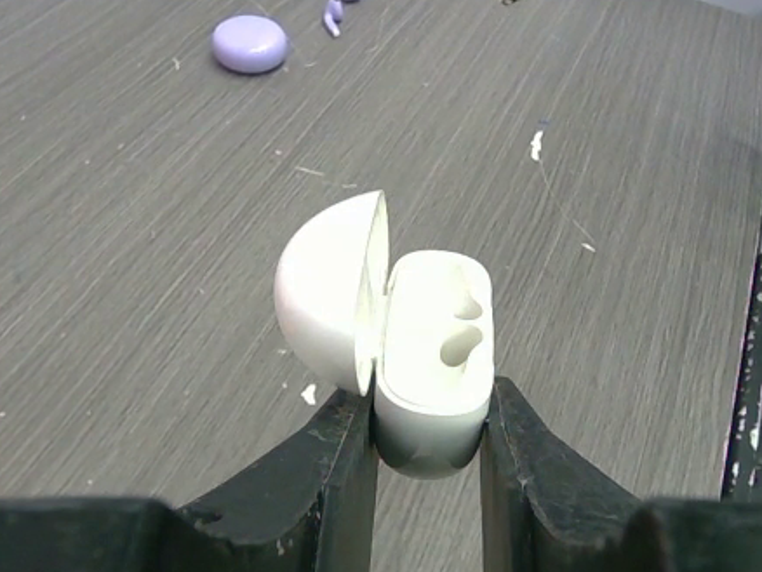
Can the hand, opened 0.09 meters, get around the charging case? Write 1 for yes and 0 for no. 1
